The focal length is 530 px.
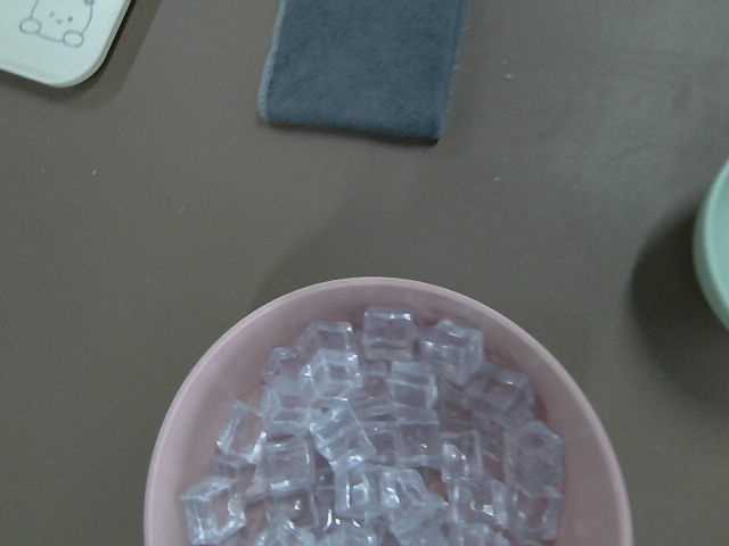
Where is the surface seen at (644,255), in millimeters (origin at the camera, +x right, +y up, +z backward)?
(161, 9, -305)

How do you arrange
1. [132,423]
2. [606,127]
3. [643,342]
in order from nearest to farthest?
[643,342], [606,127], [132,423]

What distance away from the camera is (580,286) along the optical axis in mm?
309

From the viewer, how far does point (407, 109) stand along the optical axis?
332 millimetres

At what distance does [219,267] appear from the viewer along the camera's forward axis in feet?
1.140

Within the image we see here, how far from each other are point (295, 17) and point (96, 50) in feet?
0.505

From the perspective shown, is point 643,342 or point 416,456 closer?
point 416,456

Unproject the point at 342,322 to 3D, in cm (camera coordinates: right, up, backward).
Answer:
(-1.2, -2.5, -26.0)

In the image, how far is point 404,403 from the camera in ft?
0.841

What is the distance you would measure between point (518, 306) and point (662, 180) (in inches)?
4.43

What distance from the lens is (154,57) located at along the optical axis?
38.0cm

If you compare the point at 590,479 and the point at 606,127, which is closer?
the point at 590,479

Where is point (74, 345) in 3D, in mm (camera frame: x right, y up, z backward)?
(-197, -50, -356)

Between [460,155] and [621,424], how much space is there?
18.3 cm

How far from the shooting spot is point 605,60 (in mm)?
326

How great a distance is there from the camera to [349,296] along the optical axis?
24.5cm

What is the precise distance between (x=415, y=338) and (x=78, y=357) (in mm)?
241

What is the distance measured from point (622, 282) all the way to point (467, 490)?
15.1 centimetres

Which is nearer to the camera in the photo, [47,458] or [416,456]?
[416,456]

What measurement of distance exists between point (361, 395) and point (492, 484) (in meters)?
0.074

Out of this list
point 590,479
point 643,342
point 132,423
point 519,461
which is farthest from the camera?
point 132,423

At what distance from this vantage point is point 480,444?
9.90 inches

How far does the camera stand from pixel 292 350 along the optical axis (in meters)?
0.262
